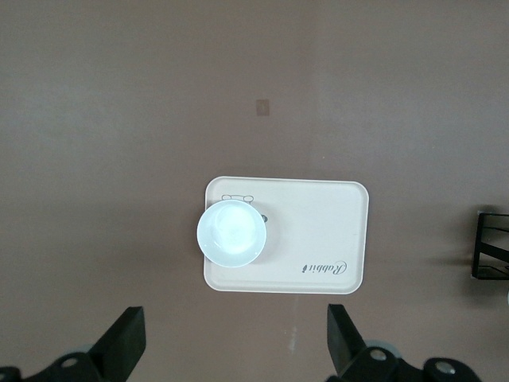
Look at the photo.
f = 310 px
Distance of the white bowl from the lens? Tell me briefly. Looks like 571 mm.
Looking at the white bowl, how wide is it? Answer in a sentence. I'd put it at 119 mm.
